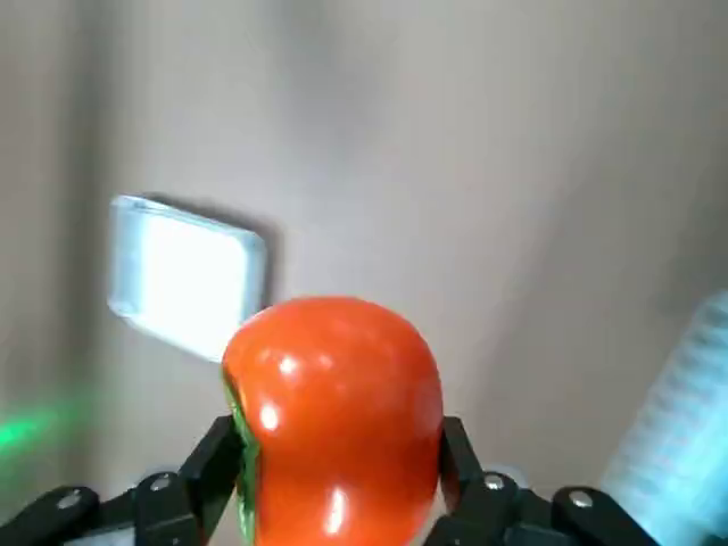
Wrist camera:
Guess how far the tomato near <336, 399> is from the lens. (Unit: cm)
11.4 centimeters

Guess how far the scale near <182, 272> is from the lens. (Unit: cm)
47.0 centimeters

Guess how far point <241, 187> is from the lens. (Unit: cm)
45.2 centimeters

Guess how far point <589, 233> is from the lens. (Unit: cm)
32.3 centimeters

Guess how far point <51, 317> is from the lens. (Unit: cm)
64.2 centimeters

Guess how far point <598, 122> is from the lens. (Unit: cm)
30.8 centimeters

